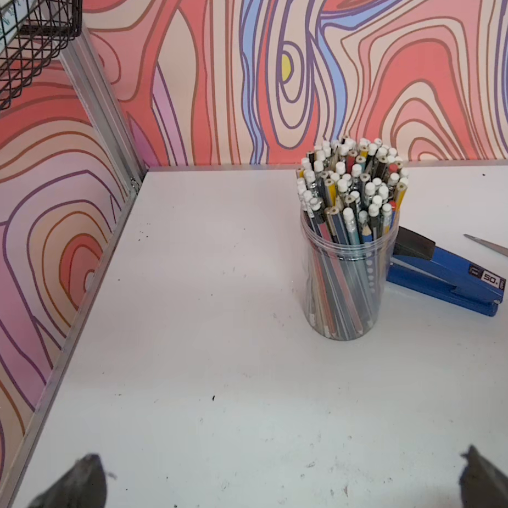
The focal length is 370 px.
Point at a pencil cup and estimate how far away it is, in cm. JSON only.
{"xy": [343, 268], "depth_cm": 31.6}
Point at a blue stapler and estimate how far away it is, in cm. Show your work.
Pixel: (427, 268)
Edge pixels: (438, 299), (454, 254)
Apparent size = √((454 − 438)² + (299 − 254)²) = 48 px
Physical size ≈ 5.2 cm
Distance = focal length × physical size ÷ apparent size = 370 × 5.2 ÷ 48 = 40.1 cm
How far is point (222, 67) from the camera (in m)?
0.508
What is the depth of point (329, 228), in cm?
28.3
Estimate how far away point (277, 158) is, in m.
0.607
